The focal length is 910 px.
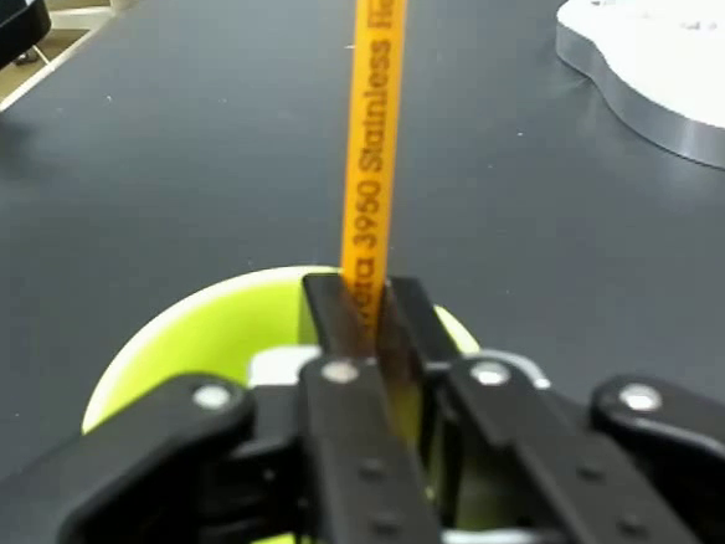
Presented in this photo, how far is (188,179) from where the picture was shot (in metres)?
0.410

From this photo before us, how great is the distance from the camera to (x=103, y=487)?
0.325 ft

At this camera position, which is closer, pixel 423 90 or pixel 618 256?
pixel 618 256

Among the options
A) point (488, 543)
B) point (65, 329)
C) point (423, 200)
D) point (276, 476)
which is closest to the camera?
point (488, 543)

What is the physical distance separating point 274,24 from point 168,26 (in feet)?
0.215

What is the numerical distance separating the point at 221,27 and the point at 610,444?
448 millimetres

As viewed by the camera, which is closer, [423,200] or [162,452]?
[162,452]

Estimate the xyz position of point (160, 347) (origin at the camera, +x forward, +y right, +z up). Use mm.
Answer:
(203, -46, -17)

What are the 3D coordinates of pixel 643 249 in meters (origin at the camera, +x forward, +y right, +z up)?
(0.355, 0.100, 0.009)

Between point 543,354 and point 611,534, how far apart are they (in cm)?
22.9

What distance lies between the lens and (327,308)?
0.509 feet

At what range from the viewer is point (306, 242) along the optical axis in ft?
1.213

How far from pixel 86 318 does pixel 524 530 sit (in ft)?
0.891

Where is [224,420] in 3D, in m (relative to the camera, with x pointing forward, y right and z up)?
(0.115, -0.018, -0.019)

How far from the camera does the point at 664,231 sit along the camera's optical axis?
36.1 cm

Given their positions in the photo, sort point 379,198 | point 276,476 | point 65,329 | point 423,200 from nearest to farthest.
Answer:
1. point 276,476
2. point 379,198
3. point 65,329
4. point 423,200

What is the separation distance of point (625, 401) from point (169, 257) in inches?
10.54

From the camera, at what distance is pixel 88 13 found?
1.936m

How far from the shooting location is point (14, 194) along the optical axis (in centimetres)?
41.2

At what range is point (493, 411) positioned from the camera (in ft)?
0.405

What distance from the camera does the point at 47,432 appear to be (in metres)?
0.307

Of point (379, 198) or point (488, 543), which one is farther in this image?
point (379, 198)

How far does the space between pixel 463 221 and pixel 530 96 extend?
0.093 meters
